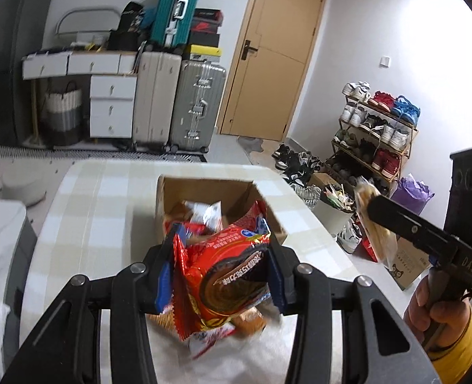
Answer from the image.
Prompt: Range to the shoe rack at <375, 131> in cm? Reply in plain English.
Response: The range from the camera to the shoe rack at <375, 131> is 140.4 cm.

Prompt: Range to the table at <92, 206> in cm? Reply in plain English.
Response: The range from the camera to the table at <92, 206> is 39.4 cm.

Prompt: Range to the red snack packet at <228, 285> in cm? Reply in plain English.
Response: The range from the camera to the red snack packet at <228, 285> is 9.1 cm.

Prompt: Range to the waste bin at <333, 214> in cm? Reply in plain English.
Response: The range from the camera to the waste bin at <333, 214> is 114.3 cm.

